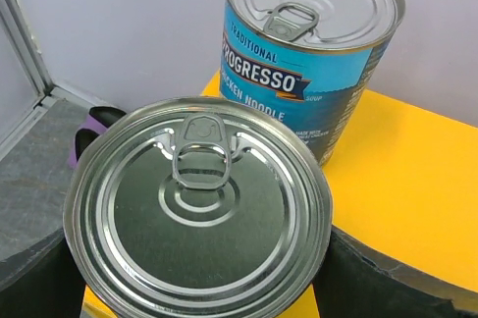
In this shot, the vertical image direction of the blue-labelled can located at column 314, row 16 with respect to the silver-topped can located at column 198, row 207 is up.
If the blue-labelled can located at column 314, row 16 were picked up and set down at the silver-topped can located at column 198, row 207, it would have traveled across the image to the left.
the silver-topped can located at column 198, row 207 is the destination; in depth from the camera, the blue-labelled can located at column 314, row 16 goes closer
